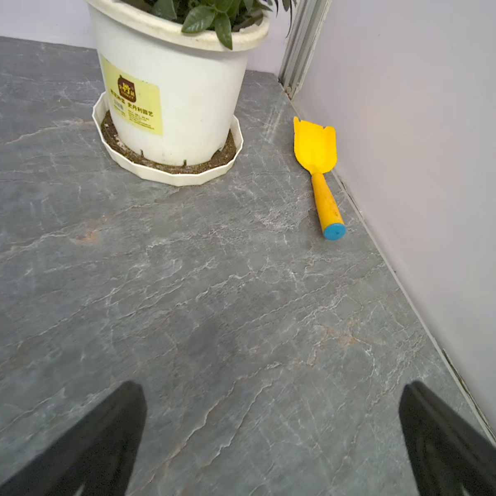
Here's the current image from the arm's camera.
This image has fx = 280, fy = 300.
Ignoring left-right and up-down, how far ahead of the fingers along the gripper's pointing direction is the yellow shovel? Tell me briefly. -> About 363 mm.
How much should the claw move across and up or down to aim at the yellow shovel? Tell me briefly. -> Approximately 65 mm to the right and 30 mm up.
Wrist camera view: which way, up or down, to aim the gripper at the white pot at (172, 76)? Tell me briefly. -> Move the hand up.
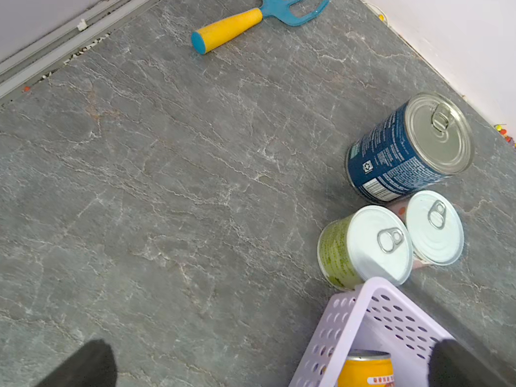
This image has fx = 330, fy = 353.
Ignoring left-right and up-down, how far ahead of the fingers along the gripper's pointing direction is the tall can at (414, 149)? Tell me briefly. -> About 226 mm.
